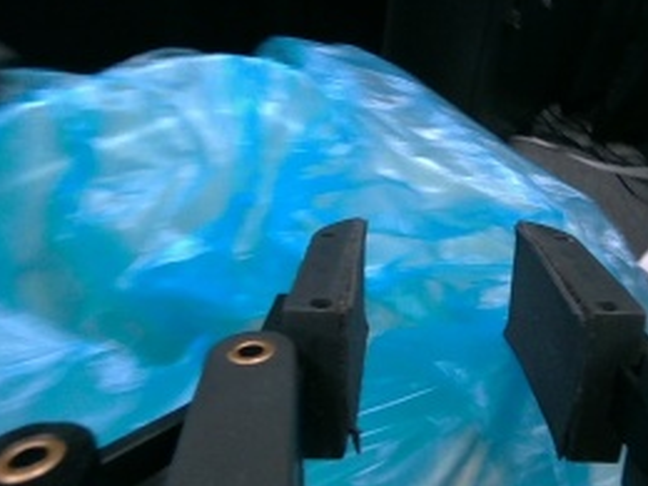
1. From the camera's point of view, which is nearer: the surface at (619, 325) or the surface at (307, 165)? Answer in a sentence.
The closer one is the surface at (619, 325).
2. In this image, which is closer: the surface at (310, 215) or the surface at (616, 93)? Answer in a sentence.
It's the surface at (310, 215).
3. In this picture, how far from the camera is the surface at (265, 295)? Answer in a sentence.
The camera is 19.7 cm from the surface at (265, 295).
